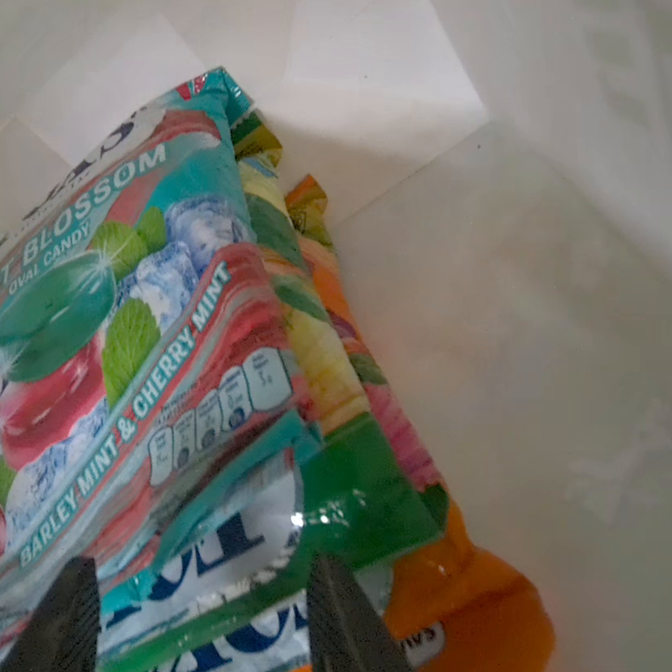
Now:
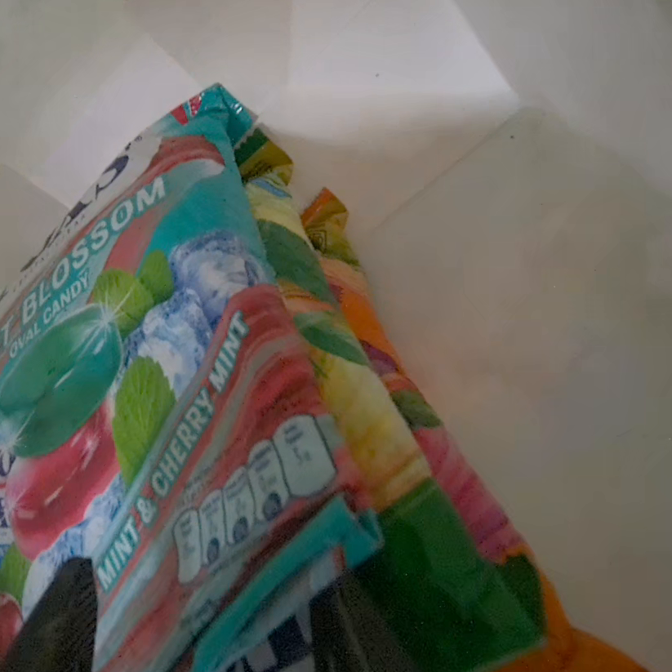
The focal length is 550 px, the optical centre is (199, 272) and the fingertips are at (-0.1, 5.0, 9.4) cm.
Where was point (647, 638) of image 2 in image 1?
[530, 556]
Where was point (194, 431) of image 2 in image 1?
[175, 362]
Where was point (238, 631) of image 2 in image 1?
[197, 520]
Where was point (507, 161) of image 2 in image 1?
[472, 167]
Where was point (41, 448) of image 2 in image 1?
[33, 374]
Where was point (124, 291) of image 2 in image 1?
[121, 240]
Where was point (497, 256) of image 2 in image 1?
[453, 249]
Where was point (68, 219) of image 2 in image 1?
[73, 175]
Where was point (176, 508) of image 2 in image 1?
[153, 426]
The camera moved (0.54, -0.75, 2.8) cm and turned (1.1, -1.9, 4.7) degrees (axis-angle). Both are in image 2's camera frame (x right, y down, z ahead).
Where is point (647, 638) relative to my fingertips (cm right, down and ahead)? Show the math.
In image 1: (530, 556)
Lens distortion: small
Without the rotation = (530, 556) rotated by (-1.1, 1.9, -4.7) degrees = (582, 546)
Disparity in y = 546 - 638 = -92 px
Pixels from centre = 546 - 272 = 274 px
Depth = (focal length × move down - pixels from centre × move ahead) / disparity = (550 × (-0.75) - 274 × 2.8) / (-92) = (-412.5 - 767.2) / (-92) = -1179.7 / (-92) = 12.8 cm
Right of the camera ≈ 10.5 cm
Down from the camera ≈ 7.9 cm
From the fingertips = (right, down, depth) - fingertips = (10.5, 7.9, 12.8) - (-0.1, 5.0, 9.4) = (10.6, 2.9, 3.4) cm
Is that point where the fingertips would close? no
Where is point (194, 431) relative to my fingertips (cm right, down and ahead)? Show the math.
In image 1: (175, 362)
Lens distortion: small
Without the rotation = (175, 362) rotated by (-1.1, 1.9, -4.7) degrees = (201, 374)
Disparity in y = 374 - 431 = -57 px
Pixels from centre = 374 - 272 = 102 px
Depth = (focal length × move down - pixels from centre × move ahead) / disparity = (550 × (-0.75) - 102 × 2.8) / (-57) = (-412.5 - 285.6) / (-57) = -698.1 / (-57) = 12.2 cm
Right of the camera ≈ -0.1 cm
Down from the camera ≈ 3.3 cm
From the fingertips = (right, down, depth) - fingertips = (-0.1, 3.3, 12.2) - (-0.1, 5.0, 9.4) = (0.0, -1.7, 2.8) cm
Is that point where the fingertips would close? no
